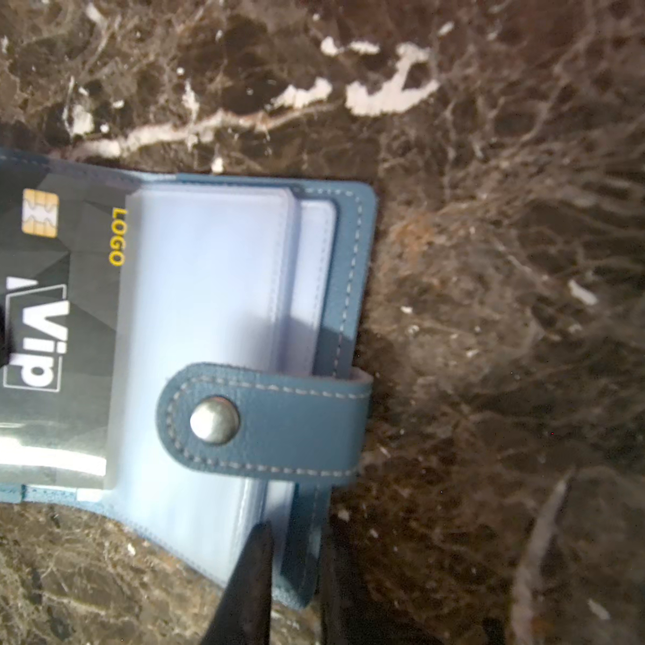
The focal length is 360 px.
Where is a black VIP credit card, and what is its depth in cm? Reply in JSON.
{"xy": [22, 229], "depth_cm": 10.0}
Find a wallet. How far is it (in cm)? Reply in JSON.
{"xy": [237, 283], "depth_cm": 9.0}
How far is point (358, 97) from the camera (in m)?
0.089
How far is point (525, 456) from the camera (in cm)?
8.1
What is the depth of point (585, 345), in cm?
7.6
